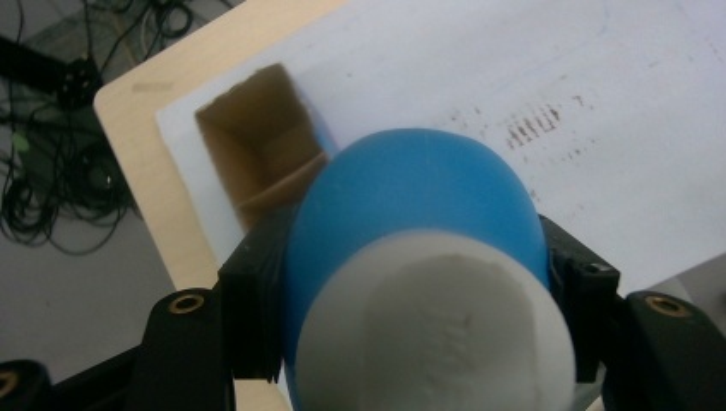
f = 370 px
- What distance is the surface at [196, 45] from the camera at?
A: 545 mm
B: 313 mm
C: 180 mm
- A: 545 mm
- Please tell me the depth of the surface at [410, 57] as seen from the camera.
A: 216 mm
B: 325 mm
C: 487 mm
D: 732 mm
- C: 487 mm
- Is the surface at [367, 103] in excess of 230 mm from the lens?
A: Yes
B: No
- A: Yes
- Is it the surface at [21, 326] or the surface at [521, 41] that's closer to the camera?
A: the surface at [21, 326]
B: the surface at [521, 41]
- B: the surface at [521, 41]
- Checking: how far is the surface at [567, 149] from the surface at [367, 103]?
A: 259 mm
B: 481 mm
C: 893 mm
D: 1658 mm
- A: 259 mm
- Is the distance from the camera to the surface at [567, 149] smaller than the distance from the camera to the surface at [187, 41]?
A: No
B: Yes
- B: Yes
